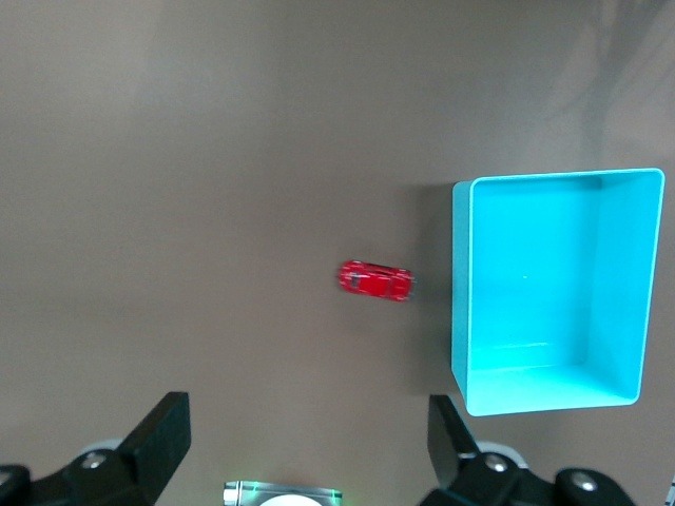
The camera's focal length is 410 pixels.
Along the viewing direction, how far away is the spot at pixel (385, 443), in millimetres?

It's 621 mm away.

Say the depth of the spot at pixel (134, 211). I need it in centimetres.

Maybe 52.8 cm.

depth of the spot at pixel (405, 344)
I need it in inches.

Approximately 23.2 in.

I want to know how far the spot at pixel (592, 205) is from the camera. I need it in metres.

Roughly 0.551 m.

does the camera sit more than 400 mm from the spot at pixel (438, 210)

Yes.

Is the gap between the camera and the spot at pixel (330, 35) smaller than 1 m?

Yes.

